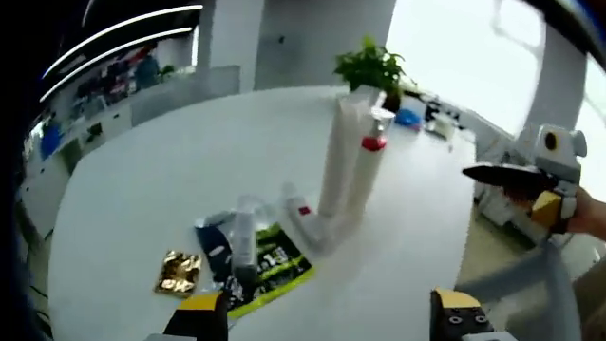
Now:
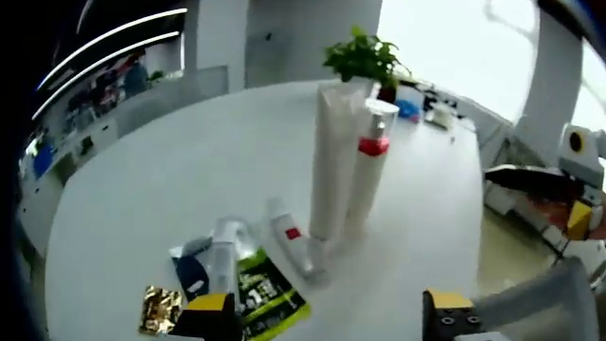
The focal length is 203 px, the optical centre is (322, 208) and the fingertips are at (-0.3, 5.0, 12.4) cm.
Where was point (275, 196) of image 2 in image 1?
[289, 181]
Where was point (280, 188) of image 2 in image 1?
[293, 177]
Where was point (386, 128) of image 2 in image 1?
[384, 130]
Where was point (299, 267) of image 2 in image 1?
[308, 238]
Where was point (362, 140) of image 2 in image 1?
[364, 138]
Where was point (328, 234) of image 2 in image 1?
[334, 211]
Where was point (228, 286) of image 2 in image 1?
[250, 246]
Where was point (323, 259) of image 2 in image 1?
[329, 232]
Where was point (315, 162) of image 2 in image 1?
[328, 157]
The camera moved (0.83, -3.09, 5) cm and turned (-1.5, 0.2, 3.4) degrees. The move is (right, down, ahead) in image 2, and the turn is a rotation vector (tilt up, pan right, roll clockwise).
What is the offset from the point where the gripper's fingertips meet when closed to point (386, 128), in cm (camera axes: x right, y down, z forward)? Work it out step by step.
In image 1: (384, 130)
Lens distortion: small
With the camera's turn undone = (384, 130) rotated by (1.5, -0.2, -3.4) degrees = (379, 120)
Disparity in y = 120 - 128 = -8 px, too small to triangulate
Estimated depth ≈ 18.2 cm
Right of the camera ≈ 6.3 cm
Down from the camera ≈ -7.9 cm
Offset = (right, down, depth) - fingertips = (6.3, -7.9, 18.2) - (-0.3, 5.0, 12.4) = (6.6, -12.9, 5.8) cm
Is that point where the fingertips would close? no
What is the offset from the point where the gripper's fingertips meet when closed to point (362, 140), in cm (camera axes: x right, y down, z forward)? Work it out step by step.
In image 1: (364, 138)
Lens distortion: too large to triangulate
Estimated depth ≈ 18.5 cm
Right of the camera ≈ 3.9 cm
Down from the camera ≈ -6.6 cm
Offset = (right, down, depth) - fingertips = (3.9, -6.6, 18.5) - (-0.3, 5.0, 12.4) = (4.2, -11.6, 6.1) cm
Is that point where the fingertips would close? no
